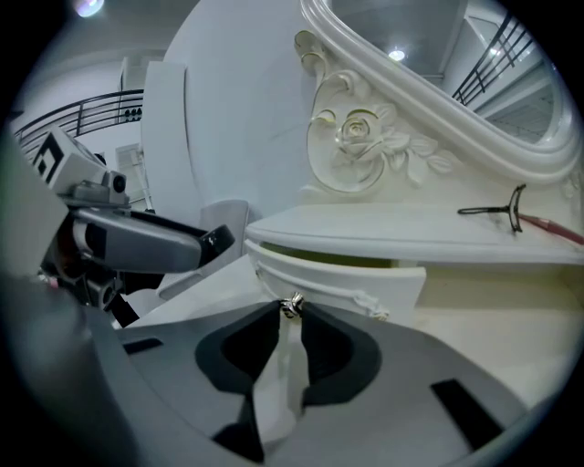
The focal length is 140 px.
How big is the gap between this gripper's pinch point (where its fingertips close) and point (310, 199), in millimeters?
179

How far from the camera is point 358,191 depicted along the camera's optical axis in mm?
185

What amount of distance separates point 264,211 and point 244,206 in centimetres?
7.5

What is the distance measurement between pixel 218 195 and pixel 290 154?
387mm

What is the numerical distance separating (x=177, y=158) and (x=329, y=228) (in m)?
0.868

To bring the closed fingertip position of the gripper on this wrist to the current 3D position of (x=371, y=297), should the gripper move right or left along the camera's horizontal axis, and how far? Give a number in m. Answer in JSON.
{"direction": "right", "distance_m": 0.067}

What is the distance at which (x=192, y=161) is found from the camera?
58.7 cm

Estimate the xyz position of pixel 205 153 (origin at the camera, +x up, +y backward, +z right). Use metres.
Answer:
(0.347, -0.483, -0.384)

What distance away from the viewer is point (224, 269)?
26.7cm

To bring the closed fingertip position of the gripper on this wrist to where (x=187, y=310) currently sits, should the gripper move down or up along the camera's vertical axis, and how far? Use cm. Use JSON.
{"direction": "down", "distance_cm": 6.2}

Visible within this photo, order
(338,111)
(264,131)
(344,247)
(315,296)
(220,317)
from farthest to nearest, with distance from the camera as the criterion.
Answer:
(264,131)
(338,111)
(315,296)
(344,247)
(220,317)

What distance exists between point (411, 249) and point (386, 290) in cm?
4.0

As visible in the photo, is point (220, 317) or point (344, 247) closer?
point (220, 317)

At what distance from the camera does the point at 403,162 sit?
0.452 ft

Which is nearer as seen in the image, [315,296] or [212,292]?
[315,296]

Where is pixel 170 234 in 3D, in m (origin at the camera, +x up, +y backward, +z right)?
(0.000, -0.067, -0.076)

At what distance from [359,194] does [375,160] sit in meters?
0.052

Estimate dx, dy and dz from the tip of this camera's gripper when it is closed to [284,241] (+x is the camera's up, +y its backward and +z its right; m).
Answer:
(0.047, -0.014, -0.002)

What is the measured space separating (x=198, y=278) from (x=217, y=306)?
2.221 ft

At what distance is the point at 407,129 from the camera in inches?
4.71

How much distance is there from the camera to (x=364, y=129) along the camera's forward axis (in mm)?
133

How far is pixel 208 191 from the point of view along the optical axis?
1.848ft

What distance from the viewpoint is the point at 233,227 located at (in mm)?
433

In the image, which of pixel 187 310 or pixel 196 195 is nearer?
pixel 187 310

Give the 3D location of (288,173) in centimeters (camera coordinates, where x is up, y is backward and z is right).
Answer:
(13.5, -29.2, -1.4)

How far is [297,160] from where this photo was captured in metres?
0.268

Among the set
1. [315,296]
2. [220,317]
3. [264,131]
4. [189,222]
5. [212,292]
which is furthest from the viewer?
[189,222]
